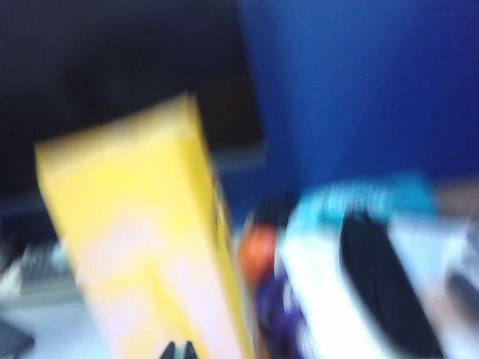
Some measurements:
If we only count the gripper's forward direction, how far is the bag @ column 153, row 252 from the fingertips in centimeters? A rough figure will do.
Answer: 12
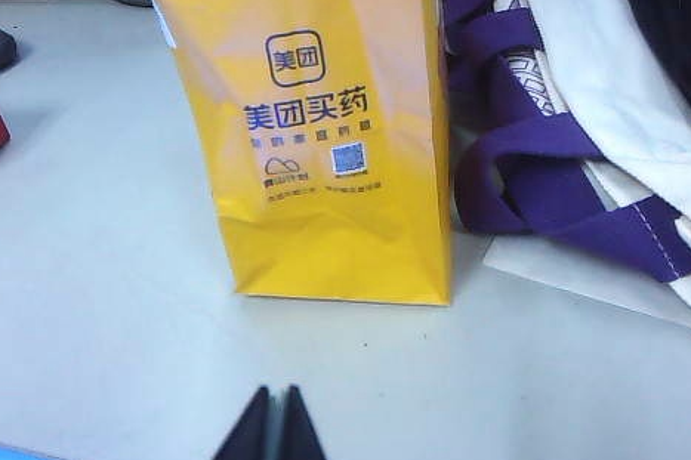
If we only count the gripper's forward direction, how far is the yellow paper bag @ column 287, row 36 from the fingertips in centimeters? A rough figure will do.
Answer: 15
